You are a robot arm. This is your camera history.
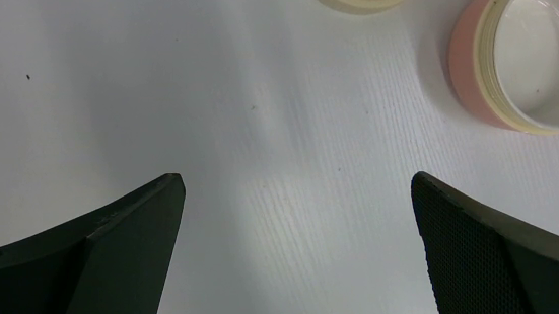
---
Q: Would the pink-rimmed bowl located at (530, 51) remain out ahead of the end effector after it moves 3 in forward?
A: yes
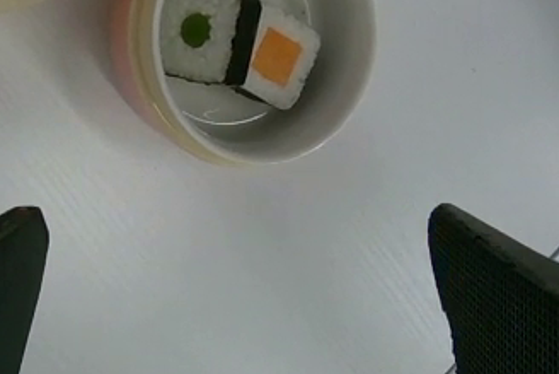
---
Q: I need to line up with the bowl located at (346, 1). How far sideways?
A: My estimate is 2.1 in to the right.
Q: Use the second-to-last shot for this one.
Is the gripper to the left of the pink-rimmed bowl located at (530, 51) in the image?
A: yes
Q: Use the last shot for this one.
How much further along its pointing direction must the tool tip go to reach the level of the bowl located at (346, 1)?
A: Close to 6.4 in.
